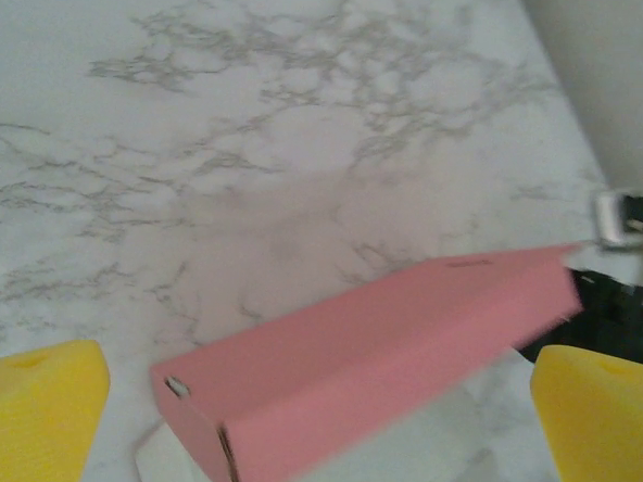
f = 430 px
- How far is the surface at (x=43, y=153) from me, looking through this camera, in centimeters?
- 24.2 centimeters.
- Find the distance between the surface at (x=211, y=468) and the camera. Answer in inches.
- 5.8 inches.
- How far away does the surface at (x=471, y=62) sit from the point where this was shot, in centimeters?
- 47.6 centimeters.
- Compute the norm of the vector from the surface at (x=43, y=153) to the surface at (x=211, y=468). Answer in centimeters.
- 20.3 centimeters.
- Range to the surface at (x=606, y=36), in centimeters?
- 55.1 centimeters.
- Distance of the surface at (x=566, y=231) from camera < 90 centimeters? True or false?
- True.
